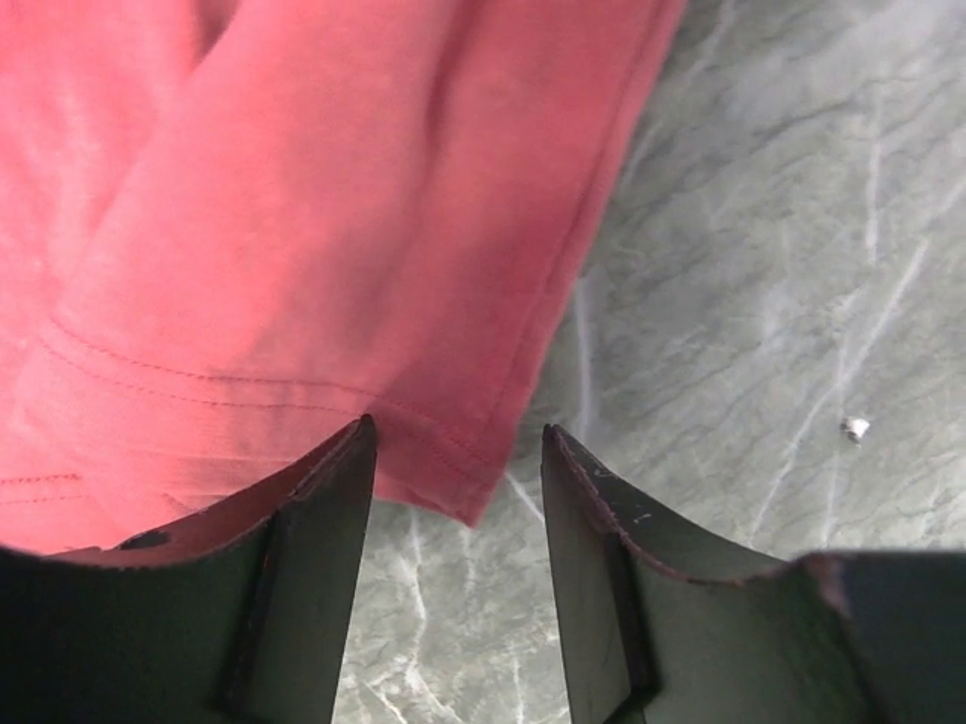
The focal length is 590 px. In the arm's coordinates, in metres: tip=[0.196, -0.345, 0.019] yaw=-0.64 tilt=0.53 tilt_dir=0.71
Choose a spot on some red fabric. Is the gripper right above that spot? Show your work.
Red fabric: at (290, 217)
Spot straight below the gripper: (455, 424)
Gap right in the picture ≈ -0.034 m
Gap up in the picture ≈ 0.056 m
Picture right, in the arm's axes = (cos(yaw), sin(yaw)) = (cos(-0.64), sin(-0.64)) = (0.802, -0.597)
Picture up, in the arm's axes = (-sin(yaw), cos(yaw)) = (0.597, 0.802)
Move = gap right * picture right + gap up * picture up = -0.034 * (0.802, -0.597) + 0.056 * (0.597, 0.802) = (0.006, 0.065) m
Goal = tip + move = (0.196, -0.345) + (0.006, 0.065) = (0.202, -0.280) m
Distance to move = sqrt(0.006^2 + 0.065^2) = 0.065 m
Lined up (within 0.02 m)? 0.065 >= 0.02, so no
